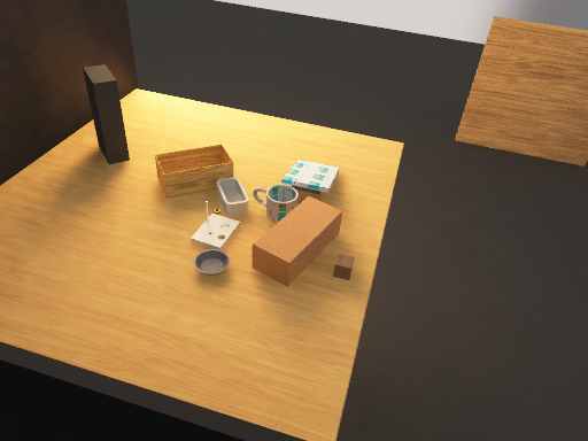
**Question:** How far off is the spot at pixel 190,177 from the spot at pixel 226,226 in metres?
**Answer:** 0.164 m

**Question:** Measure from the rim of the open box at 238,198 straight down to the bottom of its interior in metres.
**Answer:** 0.027 m

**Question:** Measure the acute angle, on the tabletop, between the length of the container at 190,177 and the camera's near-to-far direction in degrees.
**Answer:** 62 deg

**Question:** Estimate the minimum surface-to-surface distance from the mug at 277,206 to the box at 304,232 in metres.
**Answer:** 0.018 m

